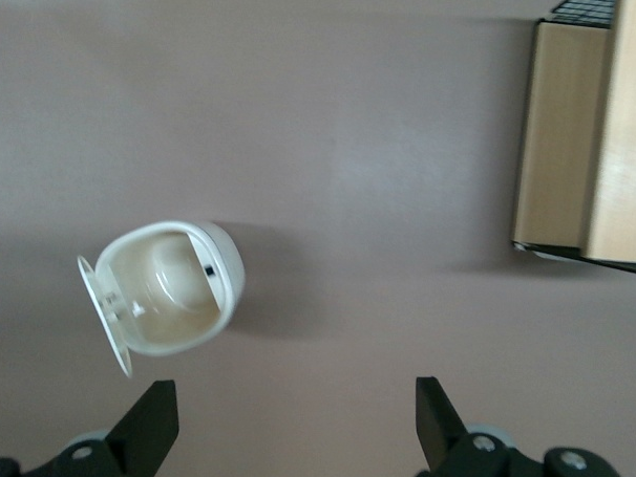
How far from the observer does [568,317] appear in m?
0.564

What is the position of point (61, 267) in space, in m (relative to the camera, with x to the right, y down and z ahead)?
(-0.336, 0.038, 0.532)

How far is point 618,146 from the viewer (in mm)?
376

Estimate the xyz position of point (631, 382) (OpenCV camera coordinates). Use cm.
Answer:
(45.9, 21.1, 58.0)

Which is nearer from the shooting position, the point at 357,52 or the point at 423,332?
the point at 357,52

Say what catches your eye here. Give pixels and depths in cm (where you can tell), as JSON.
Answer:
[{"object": "wooden box", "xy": [584, 141]}, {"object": "small cream-white plastic trash can", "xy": [169, 288], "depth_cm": 50.1}]

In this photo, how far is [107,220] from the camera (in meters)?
0.526

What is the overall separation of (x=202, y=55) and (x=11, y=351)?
18.36 inches

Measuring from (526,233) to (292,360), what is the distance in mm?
357

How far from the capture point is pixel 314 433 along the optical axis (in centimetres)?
57.5

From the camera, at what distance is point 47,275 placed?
0.533m

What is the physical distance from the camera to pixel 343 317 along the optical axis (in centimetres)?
55.4

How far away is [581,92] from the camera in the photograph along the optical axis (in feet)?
1.597

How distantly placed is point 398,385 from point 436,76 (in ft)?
1.387

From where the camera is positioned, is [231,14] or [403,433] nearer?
[231,14]

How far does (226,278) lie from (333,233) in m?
0.177

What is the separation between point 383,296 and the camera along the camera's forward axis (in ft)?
1.809

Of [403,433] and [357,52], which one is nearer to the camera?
[357,52]
